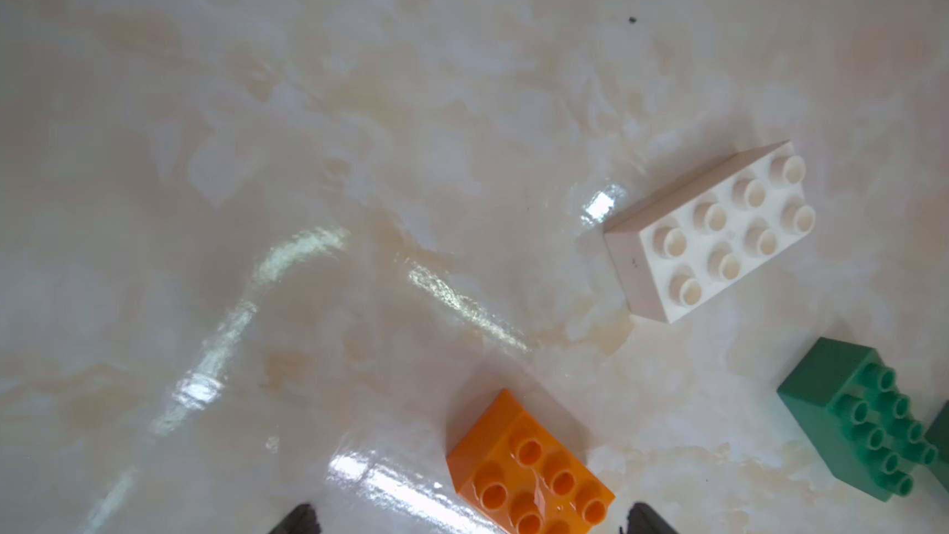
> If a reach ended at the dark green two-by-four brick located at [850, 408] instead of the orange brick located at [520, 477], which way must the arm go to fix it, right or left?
left
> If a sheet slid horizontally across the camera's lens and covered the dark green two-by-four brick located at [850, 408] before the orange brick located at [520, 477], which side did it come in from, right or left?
right
